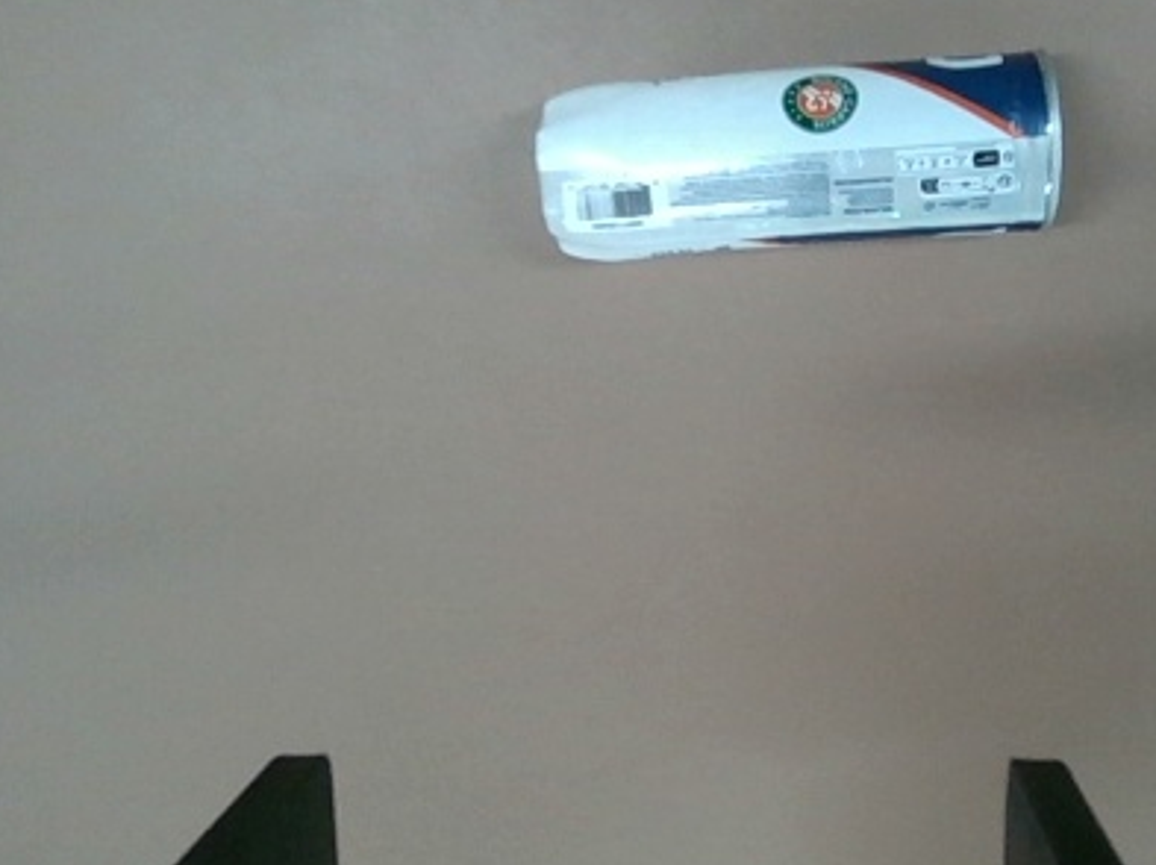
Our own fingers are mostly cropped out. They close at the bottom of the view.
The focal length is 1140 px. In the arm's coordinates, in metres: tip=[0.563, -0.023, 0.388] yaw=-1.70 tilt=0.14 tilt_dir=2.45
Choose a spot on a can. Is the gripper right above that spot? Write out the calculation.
Can: at (919, 145)
Spot straight below the gripper: (779, 359)
Error right in the picture: about 0.060 m
Error up in the picture: about 0.099 m
Picture right, in the arm's axes = (cos(yaw), sin(yaw)) = (cos(-1.70), sin(-1.70)) = (-0.129, -0.992)
Picture up, in the arm's axes = (-sin(yaw), cos(yaw)) = (0.992, -0.129)
Move = error right * picture right + error up * picture up = 0.060 * (-0.129, -0.992) + 0.099 * (0.992, -0.129) = (0.090, -0.072) m
Target = tip + move = (0.563, -0.023) + (0.090, -0.072) = (0.653, -0.095) m
Distance to move = sqrt(0.090^2 + (-0.072)^2) = 0.115 m
Lined up (within 0.02 m)? 0.115 >= 0.02, so no
